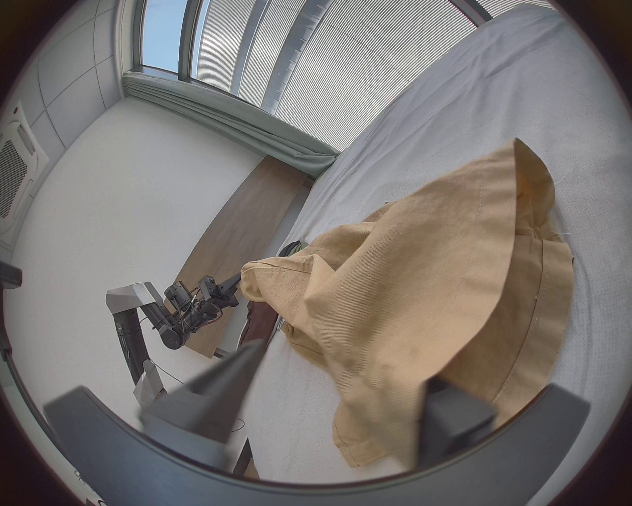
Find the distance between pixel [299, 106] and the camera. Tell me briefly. It's roughly 96 cm from the lens.
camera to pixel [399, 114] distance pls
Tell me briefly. That's 46 cm.
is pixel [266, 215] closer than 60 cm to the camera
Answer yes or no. No
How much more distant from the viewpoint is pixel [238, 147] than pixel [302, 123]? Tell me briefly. That's about 21 cm.
